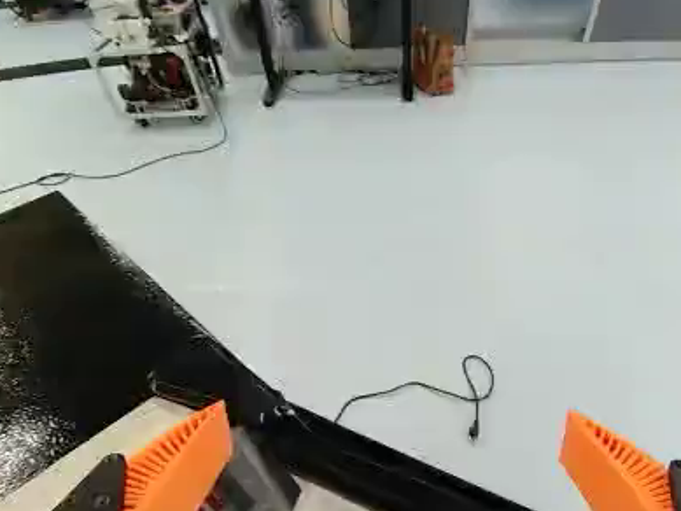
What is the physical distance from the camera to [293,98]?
3.044 metres

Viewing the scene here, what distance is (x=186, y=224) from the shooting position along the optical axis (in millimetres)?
1991

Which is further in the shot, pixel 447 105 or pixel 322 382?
pixel 447 105

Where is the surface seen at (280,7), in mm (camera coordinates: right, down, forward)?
(-366, -1611, 3163)

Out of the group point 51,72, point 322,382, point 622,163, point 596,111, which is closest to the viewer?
point 322,382

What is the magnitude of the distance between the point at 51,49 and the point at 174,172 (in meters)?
2.814

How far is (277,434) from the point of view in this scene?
0.271 m

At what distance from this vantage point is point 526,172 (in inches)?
81.39

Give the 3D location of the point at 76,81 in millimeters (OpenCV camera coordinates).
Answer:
(-1893, -1230, 3576)

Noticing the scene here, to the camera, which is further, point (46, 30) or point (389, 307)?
point (46, 30)

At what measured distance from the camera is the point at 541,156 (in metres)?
2.176

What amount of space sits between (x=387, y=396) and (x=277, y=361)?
1.231 feet

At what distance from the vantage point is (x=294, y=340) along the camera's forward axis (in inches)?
54.72

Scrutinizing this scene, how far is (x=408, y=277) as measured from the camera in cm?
156.3

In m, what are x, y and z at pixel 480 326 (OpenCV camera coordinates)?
(0.466, 0.234, 1.334)

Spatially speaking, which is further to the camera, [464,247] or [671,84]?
[671,84]

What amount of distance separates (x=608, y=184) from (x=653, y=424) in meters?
1.289

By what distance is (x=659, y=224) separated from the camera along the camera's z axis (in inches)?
65.05

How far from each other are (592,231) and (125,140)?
2527 mm

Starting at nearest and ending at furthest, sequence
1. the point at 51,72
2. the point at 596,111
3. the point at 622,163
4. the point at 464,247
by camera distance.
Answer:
1. the point at 464,247
2. the point at 622,163
3. the point at 596,111
4. the point at 51,72

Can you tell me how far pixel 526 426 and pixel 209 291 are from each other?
1187 mm

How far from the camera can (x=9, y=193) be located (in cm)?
231.2

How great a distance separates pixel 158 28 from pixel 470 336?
7.878 ft
